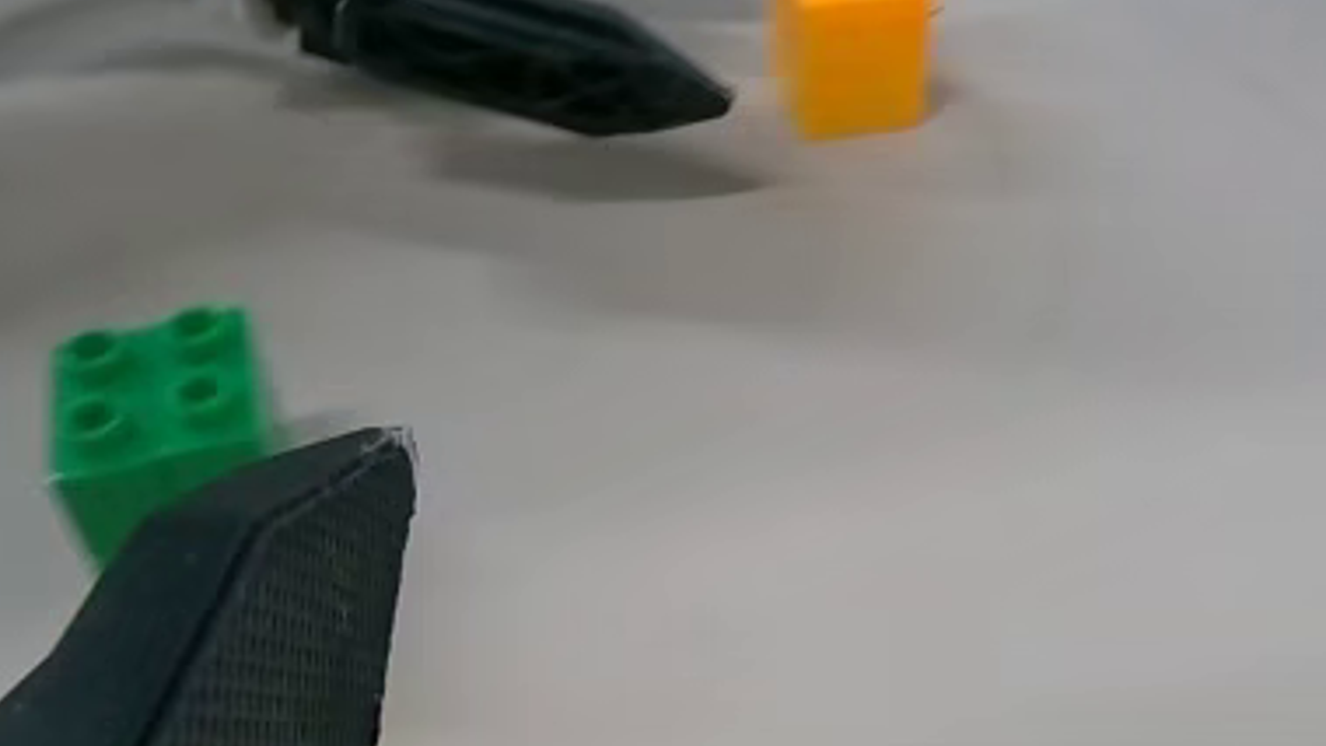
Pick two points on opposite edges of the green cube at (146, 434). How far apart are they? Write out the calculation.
Physical span ≈ 3.3 cm
Edges: (50, 459), (267, 404)
Apparent span = √((267 − 50)² + (459 − 404)²) = 224 px
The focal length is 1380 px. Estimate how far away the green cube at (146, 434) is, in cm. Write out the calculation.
Distance = focal length × physical span ÷ apparent span = 1380 × 3.3 ÷ 224 = 20.3 cm
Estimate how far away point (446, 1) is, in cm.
28.7
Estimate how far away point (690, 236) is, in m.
0.29
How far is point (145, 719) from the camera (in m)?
0.06
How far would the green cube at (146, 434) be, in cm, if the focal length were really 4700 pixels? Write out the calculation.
Distance = focal length × physical span ÷ apparent span = 4700 × 3.3 ÷ 224 = 69.2 cm
